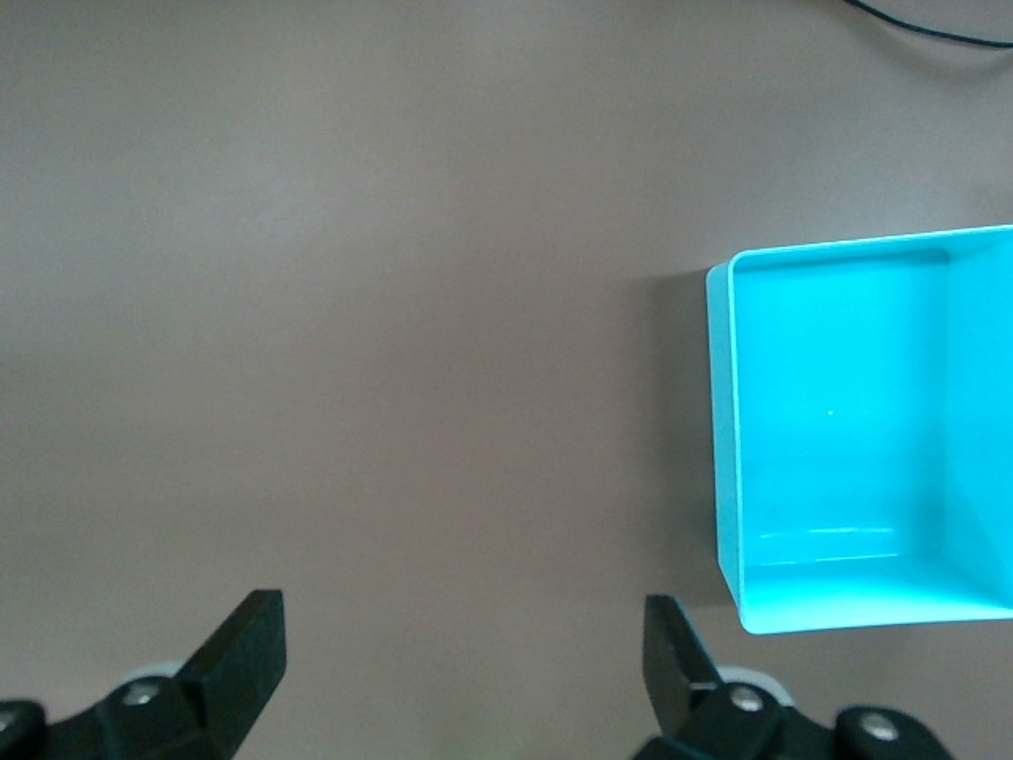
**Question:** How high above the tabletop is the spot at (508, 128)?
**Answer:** It's 0.000 meters up.

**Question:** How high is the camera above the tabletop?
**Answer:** It's 0.579 meters up.

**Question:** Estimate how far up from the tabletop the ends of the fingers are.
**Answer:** I'd estimate 0.427 meters.

